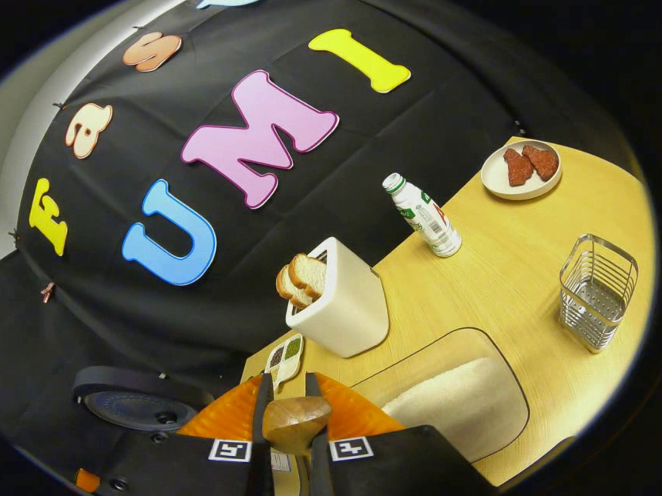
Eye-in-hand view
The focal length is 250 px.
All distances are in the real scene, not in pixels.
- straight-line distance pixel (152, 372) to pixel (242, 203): 77.1 centimeters
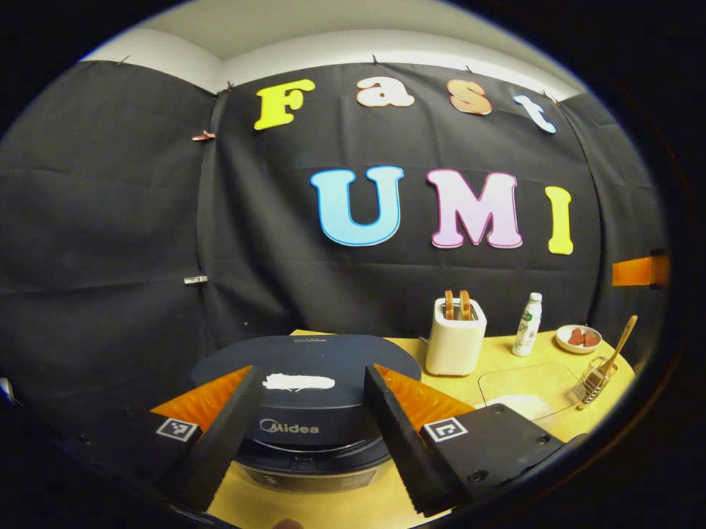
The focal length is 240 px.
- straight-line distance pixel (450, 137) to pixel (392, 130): 23.0 centimeters
